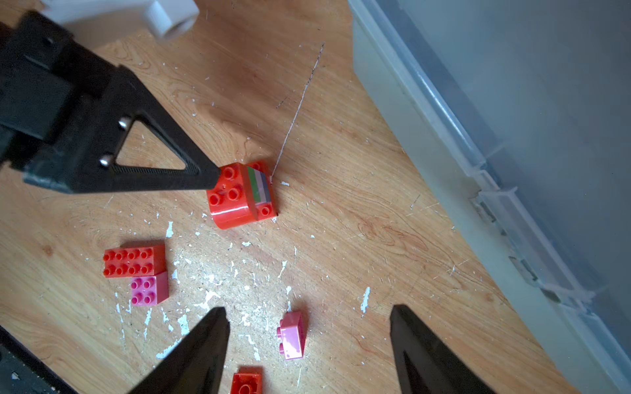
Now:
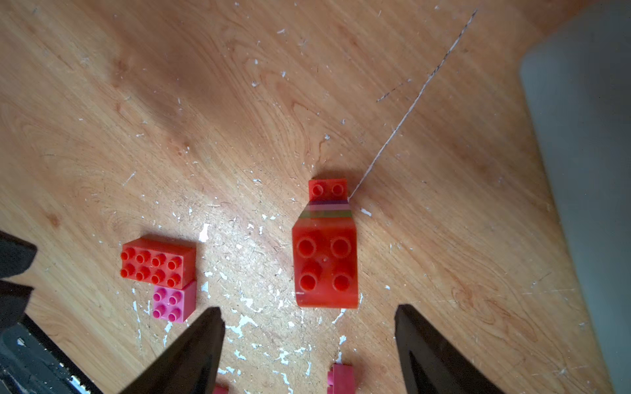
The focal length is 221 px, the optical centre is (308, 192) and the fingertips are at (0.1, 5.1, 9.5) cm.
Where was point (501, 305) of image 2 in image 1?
[394, 228]
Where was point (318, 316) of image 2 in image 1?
[266, 274]
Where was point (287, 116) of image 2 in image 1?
[219, 130]
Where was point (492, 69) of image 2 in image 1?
[342, 73]
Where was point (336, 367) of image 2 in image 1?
[287, 316]
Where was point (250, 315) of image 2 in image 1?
[213, 289]
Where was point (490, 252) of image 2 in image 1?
[376, 191]
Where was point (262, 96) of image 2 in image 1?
[200, 121]
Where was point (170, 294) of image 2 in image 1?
[145, 280]
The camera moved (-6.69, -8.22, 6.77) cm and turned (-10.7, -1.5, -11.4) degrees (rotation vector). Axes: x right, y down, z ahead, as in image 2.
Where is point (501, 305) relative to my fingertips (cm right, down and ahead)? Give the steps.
Same point in image 1: (394, 228)
Lens distortion: small
With the camera's turn undone = (394, 228) rotated by (10.7, 1.5, 11.4) degrees = (394, 203)
Disparity in x = 394 - 501 = -107 px
Pixels from centre = 394 - 308 = 86 px
Depth = (focal length * move right - pixels from centre * move ahead) / disparity = (221 * (-6.69) - 86 * 6.77) / (-107) = (-1478.49 - 582.22) / (-107) = -2060.71 / (-107) = 19.3 cm
Right of the camera: about 16.8 cm
Down from the camera: about 9.3 cm
Offset = (right, down, depth) - fingertips = (16.8, 9.3, 19.3) - (0.1, 5.1, 9.5) = (16.7, 4.2, 9.8) cm
Between the fingers? no
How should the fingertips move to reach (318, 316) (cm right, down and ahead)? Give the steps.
Same point in image 1: (266, 274)
Lens distortion: small
With the camera's turn undone = (266, 274) rotated by (10.7, 1.5, 11.4) degrees = (263, 221)
Disparity in y = 221 - 316 = -95 px
Pixels from centre = 221 - 192 = 29 px
Depth = (focal length * move down - pixels from centre * move ahead) / disparity = (221 * (-8.22) - 29 * 6.77) / (-95) = (-1816.62 - 196.33) / (-95) = -2012.95 / (-95) = 21.2 cm
Right of the camera: about 0.9 cm
Down from the camera: about 11.1 cm
Offset = (right, down, depth) - fingertips = (0.9, 11.1, 21.2) - (0.1, 5.1, 9.5) = (0.8, 6.0, 11.7) cm
Between the fingers? no
